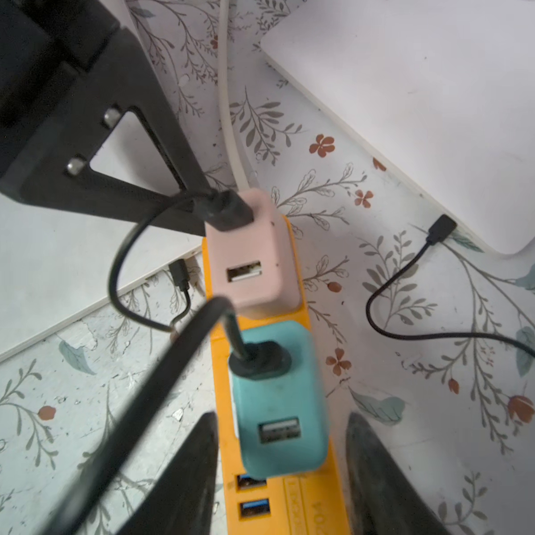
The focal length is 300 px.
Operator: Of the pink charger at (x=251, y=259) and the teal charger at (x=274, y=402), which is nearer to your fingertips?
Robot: Closest is the teal charger.
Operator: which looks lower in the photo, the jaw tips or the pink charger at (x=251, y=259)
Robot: The jaw tips are lower in the photo.
